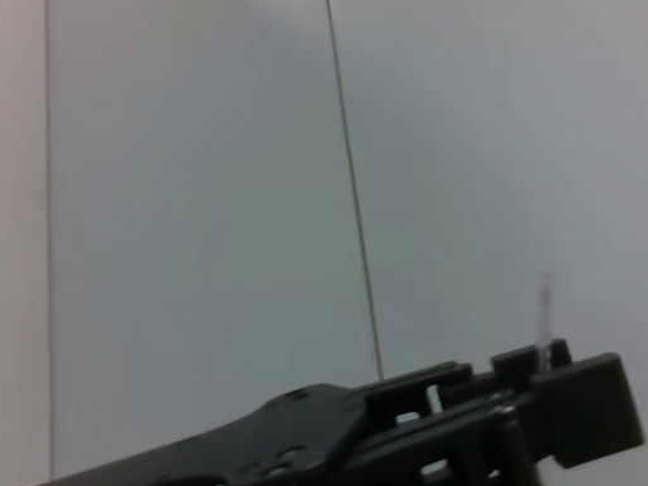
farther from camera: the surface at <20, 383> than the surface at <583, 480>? yes
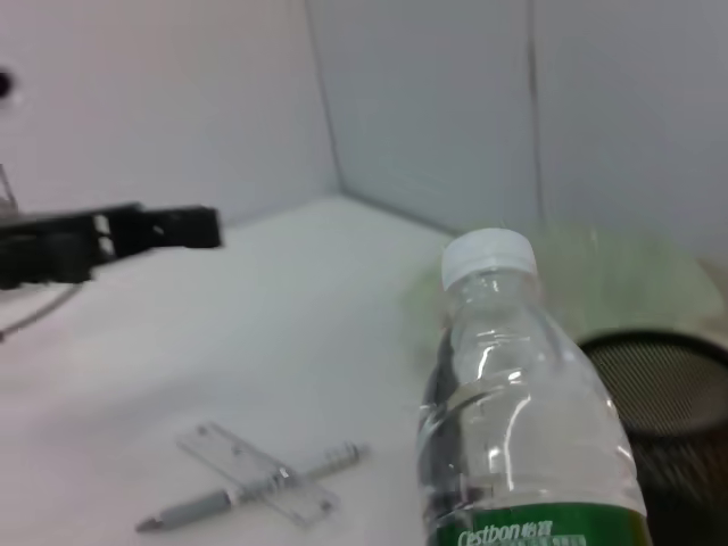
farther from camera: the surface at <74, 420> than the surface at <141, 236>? yes
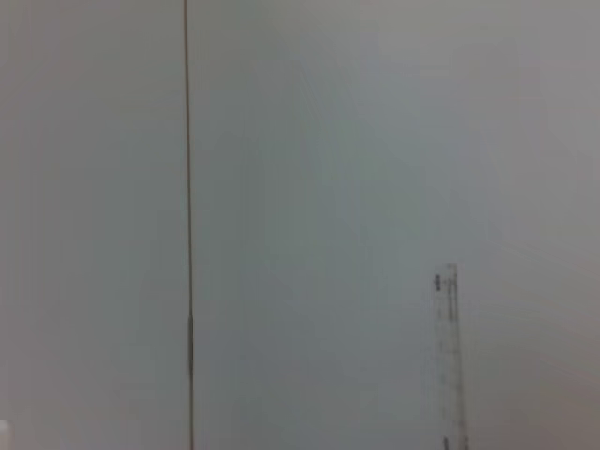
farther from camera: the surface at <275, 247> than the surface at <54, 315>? no
